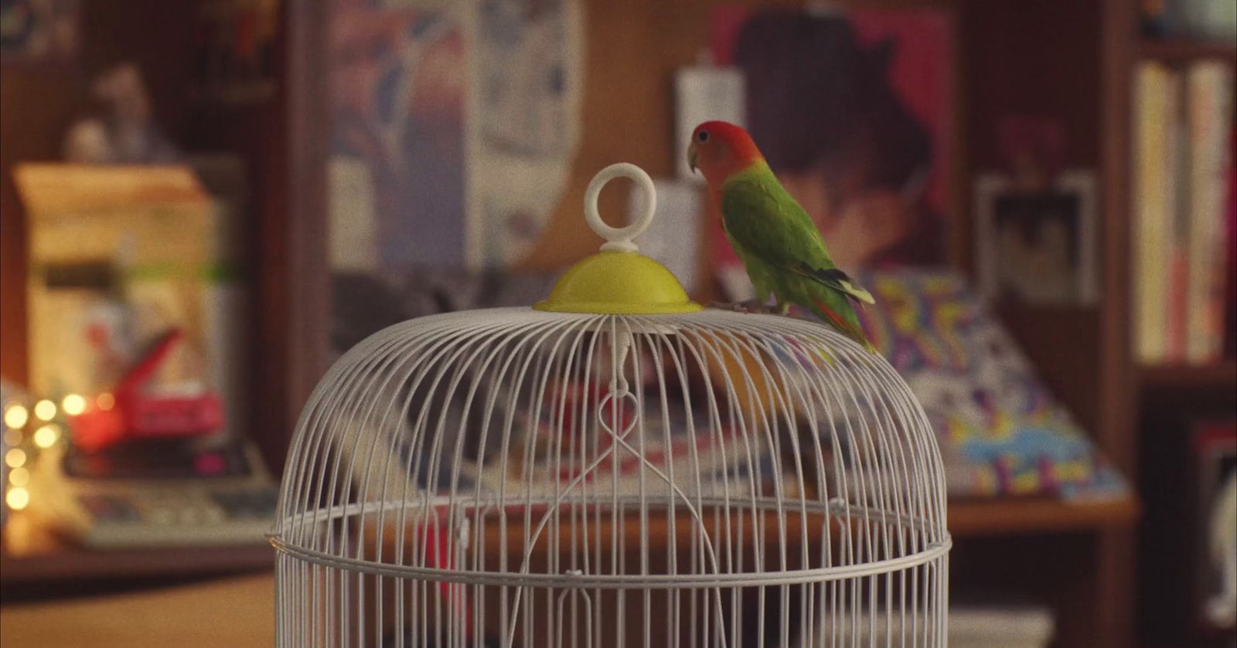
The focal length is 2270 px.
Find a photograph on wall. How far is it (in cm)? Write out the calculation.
Pixel: (1037, 240)
Opposite edges: (1005, 175), (1064, 305)
Apparent size = √((1064 − 1005)² + (305 − 175)²) = 143 px
Real size ≈ 12.2 cm
Distance = focal length × real size / apparent size = 2270 × 12.2 / 143 = 193.7 cm
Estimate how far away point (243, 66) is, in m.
1.739
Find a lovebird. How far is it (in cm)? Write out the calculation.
Pixel: (772, 230)
Opposite edges: (698, 126), (869, 349)
Apparent size = √((869 − 698)² + (349 − 126)²) = 281 px
Real size ≈ 16.2 cm
Distance = focal length × real size / apparent size = 2270 × 16.2 / 281 = 130.9 cm
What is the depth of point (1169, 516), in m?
1.910
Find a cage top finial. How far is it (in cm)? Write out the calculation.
Pixel: (618, 262)
Opposite edges: (616, 315), (624, 162)
Apparent size = √((624 − 616)² + (315 − 162)²) = 153 px
Real size ≈ 8.5 cm
Distance = focal length × real size / apparent size = 2270 × 8.5 / 153 = 126.1 cm
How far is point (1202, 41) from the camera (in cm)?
190.2
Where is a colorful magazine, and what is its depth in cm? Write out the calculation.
Pixel: (980, 392)
Opposite edges: (876, 274), (1074, 496)
Apparent size = √((1074 − 876)² + (496 − 274)²) = 297 px
Real size ≈ 24.7 cm
Distance = focal length × real size / apparent size = 2270 × 24.7 / 297 = 188.8 cm
